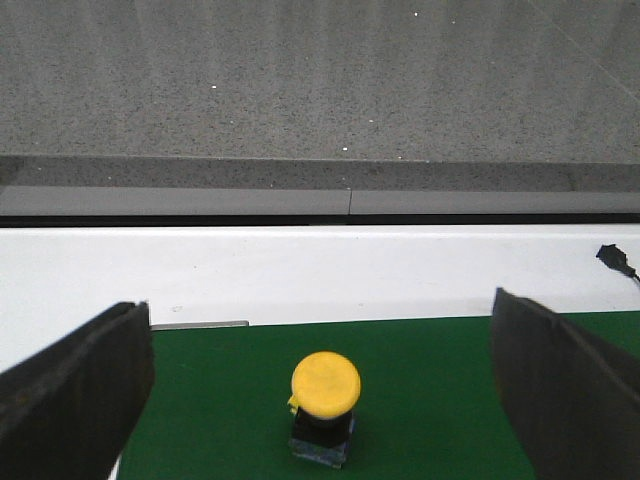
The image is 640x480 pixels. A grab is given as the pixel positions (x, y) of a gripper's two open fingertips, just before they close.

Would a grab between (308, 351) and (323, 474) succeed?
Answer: Yes

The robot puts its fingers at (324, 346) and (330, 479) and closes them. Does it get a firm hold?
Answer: Yes

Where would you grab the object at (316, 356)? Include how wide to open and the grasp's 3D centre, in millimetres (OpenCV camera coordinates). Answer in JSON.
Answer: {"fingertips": [[311, 348], [346, 474]], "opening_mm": 75, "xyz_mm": [4, 106, 278]}

